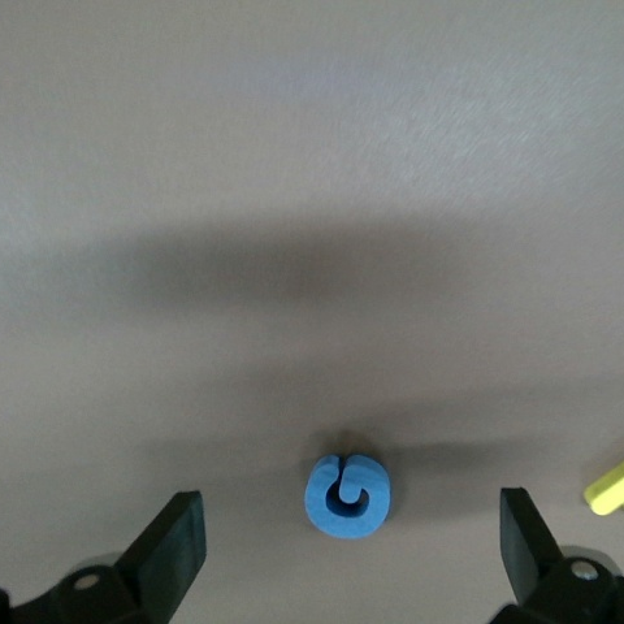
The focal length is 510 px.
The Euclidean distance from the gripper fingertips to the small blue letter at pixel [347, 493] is 2.1 cm.
